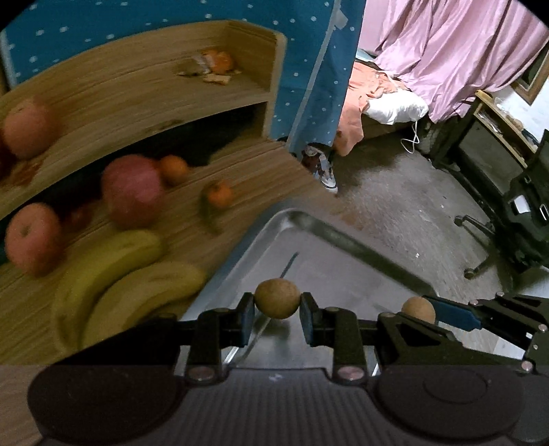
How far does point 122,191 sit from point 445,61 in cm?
211.4

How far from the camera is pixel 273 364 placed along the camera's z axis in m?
0.174

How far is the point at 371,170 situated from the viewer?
4.723ft

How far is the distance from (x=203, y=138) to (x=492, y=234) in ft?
6.039

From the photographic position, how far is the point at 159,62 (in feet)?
0.750

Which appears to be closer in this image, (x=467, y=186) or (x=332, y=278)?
(x=332, y=278)

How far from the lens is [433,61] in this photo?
1.279 m

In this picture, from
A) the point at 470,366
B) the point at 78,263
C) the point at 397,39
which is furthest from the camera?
the point at 397,39

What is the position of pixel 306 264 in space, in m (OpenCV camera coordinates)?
(0.027, 0.024, 0.223)

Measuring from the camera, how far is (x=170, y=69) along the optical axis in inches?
9.61

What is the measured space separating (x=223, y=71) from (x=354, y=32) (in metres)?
0.215

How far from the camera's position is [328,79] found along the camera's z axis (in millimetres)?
351

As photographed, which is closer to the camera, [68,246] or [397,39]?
[68,246]

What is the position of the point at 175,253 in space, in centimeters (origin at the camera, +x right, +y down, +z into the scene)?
(-8.8, 1.4, 21.0)

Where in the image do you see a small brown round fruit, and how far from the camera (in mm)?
[277,297], 131 mm

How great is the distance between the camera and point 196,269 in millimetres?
186

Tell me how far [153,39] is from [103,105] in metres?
0.095

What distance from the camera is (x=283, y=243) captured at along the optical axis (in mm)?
230
